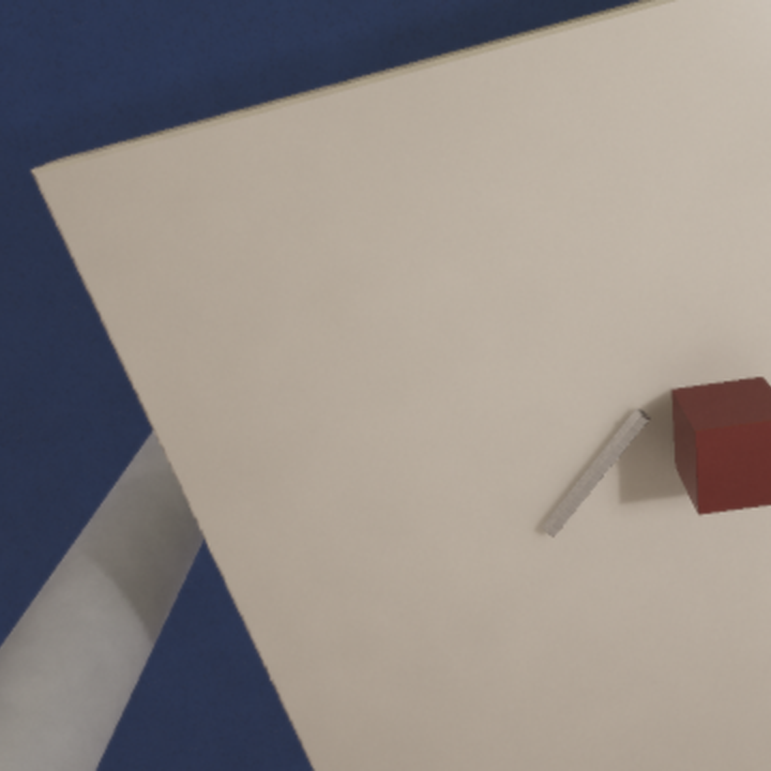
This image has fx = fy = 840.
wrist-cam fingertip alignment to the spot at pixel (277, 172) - 7 cm left, then 0 cm up
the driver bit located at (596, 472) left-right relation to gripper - Right
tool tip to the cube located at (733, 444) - 28 cm
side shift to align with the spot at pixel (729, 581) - 14 cm right
